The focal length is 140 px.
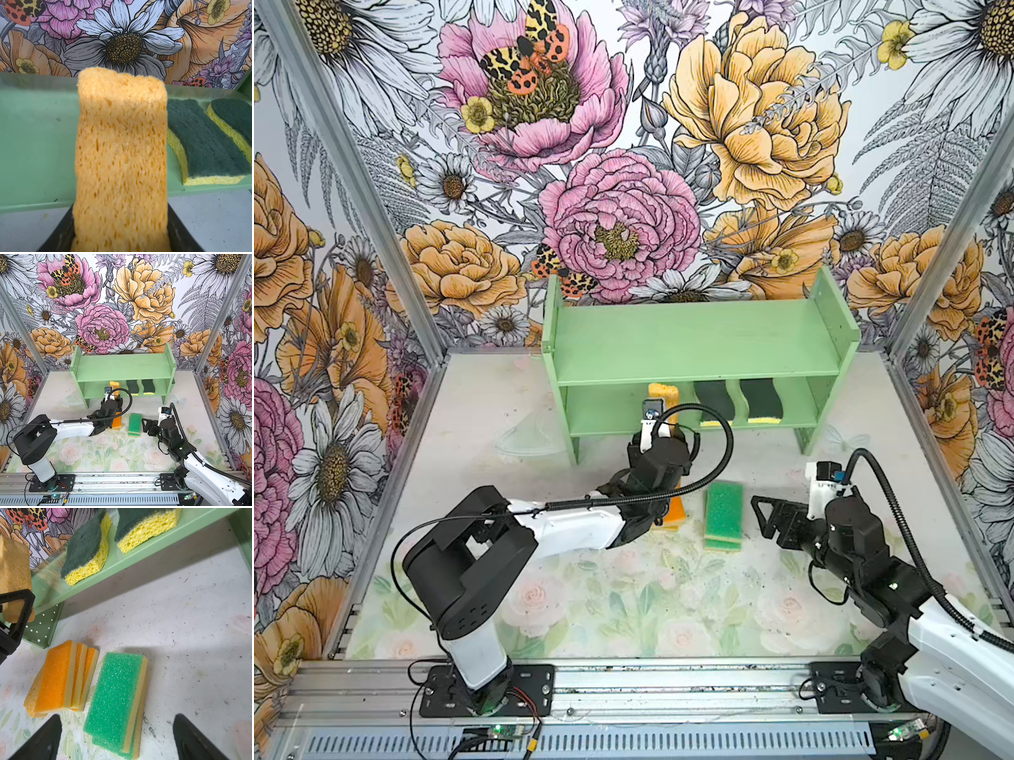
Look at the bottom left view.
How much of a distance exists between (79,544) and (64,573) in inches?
1.83

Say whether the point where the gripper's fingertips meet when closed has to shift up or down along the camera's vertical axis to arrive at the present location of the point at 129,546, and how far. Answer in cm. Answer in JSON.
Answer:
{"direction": "up", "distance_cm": 14.8}

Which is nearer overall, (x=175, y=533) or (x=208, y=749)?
(x=208, y=749)

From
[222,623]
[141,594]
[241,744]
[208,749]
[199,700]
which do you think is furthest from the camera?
[141,594]

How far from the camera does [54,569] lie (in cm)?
30.8

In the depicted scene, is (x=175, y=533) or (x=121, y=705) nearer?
(x=175, y=533)

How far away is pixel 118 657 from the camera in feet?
0.711

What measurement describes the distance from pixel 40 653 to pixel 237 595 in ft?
1.637

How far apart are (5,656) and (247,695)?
0.895ft

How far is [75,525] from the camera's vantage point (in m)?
0.499

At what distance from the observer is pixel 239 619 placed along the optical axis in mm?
201

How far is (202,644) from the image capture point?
0.682 feet

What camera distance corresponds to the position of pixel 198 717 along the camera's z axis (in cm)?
17.2

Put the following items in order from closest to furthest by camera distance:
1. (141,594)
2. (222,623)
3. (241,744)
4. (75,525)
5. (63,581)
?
(241,744)
(222,623)
(63,581)
(141,594)
(75,525)

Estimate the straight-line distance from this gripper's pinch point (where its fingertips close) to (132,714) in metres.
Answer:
0.095

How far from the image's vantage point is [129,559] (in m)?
0.171

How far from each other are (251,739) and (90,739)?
21.3 cm

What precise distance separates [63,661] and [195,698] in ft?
0.704

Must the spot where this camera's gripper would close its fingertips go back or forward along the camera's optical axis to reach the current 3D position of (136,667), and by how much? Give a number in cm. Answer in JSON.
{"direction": "forward", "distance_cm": 10.4}

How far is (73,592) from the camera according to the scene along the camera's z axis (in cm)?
21.7

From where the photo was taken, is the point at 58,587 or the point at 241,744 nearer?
the point at 241,744

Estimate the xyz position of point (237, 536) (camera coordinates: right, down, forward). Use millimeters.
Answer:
(186, -152, 259)

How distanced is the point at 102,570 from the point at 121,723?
183 millimetres

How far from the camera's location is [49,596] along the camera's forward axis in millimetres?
250

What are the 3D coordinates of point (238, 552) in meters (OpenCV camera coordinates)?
(0.180, -0.122, 0.247)

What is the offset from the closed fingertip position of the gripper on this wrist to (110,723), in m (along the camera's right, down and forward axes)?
(-0.014, 0.053, 0.084)

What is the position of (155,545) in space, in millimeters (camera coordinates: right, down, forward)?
(31, -87, 157)
